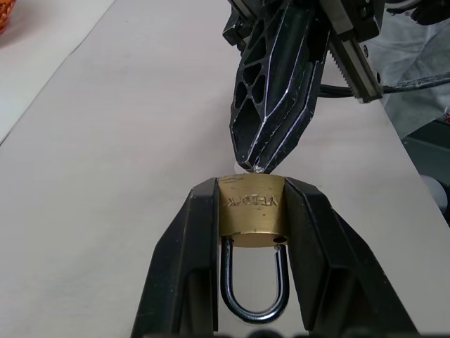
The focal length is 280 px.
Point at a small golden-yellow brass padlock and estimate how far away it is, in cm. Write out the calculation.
Position in the image: (252, 211)
Opposite edges: (252, 174), (254, 246)
Span in pixels = √((254 − 252)² + (246 − 174)²) = 72 px
Real span ≈ 2.4 cm
Depth = focal length × real span / span in pixels = 280 × 2.4 / 72 = 9.3 cm
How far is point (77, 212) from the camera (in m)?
0.196
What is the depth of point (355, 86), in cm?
13.7
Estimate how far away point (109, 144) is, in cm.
24.0
